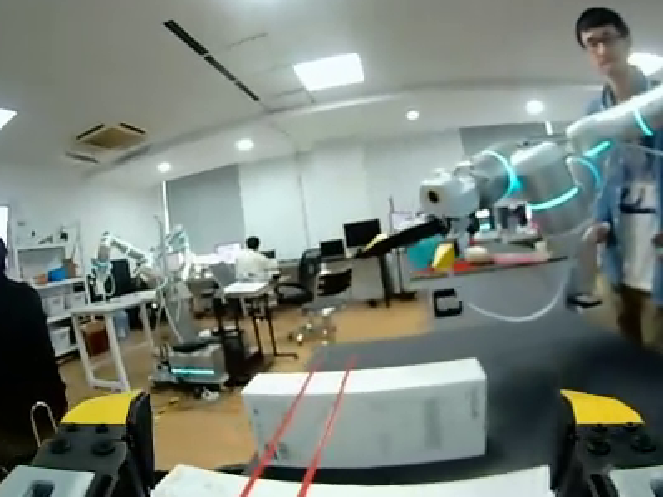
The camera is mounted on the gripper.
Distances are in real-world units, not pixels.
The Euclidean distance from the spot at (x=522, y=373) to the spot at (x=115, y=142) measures 455 cm.
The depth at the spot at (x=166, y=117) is 339 cm.
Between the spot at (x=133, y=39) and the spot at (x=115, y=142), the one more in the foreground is the spot at (x=133, y=39).
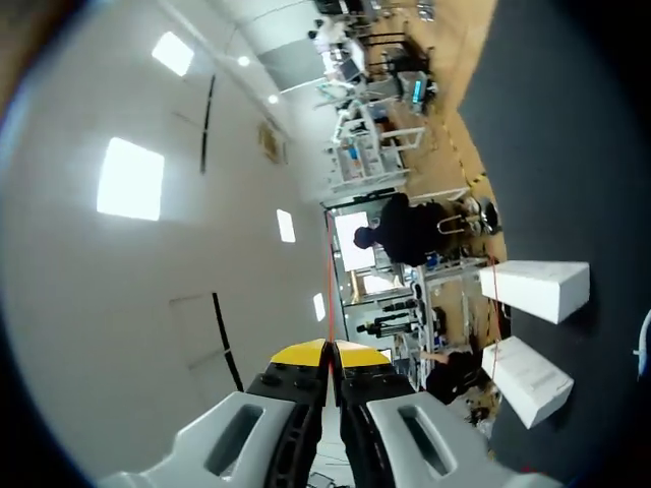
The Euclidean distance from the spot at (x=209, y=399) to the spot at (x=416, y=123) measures 422 cm.
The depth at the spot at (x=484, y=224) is 161 cm.
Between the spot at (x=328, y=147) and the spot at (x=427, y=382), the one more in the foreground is the spot at (x=427, y=382).
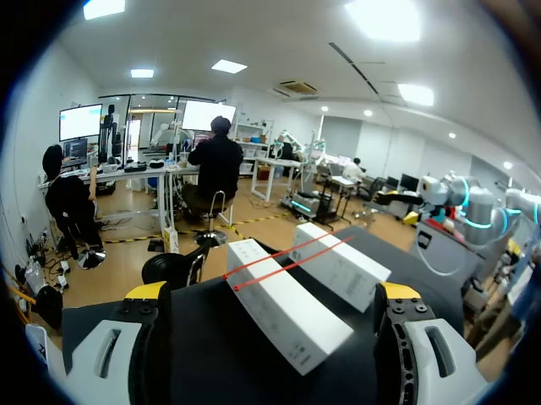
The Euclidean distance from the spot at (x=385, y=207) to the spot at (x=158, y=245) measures 278 cm.
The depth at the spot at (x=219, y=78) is 337 cm.
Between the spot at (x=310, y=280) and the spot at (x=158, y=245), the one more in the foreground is the spot at (x=310, y=280).
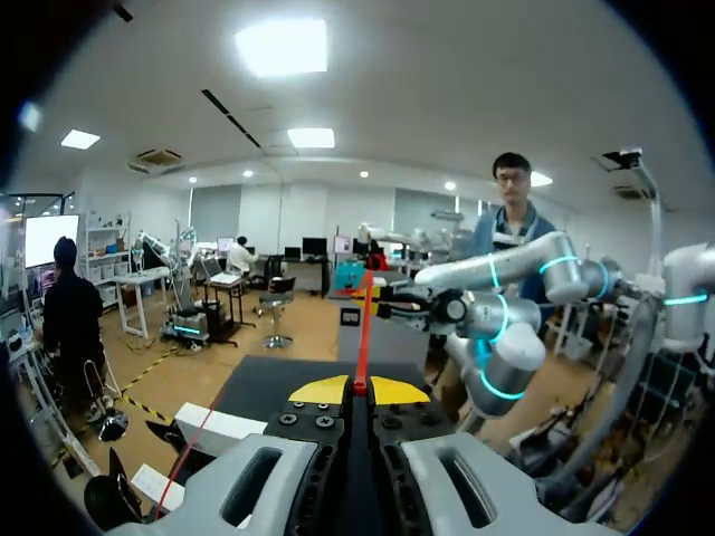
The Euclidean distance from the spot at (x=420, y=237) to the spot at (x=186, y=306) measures 272 cm.
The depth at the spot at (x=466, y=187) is 440 cm.
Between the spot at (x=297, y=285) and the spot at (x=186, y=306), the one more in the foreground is the spot at (x=186, y=306).
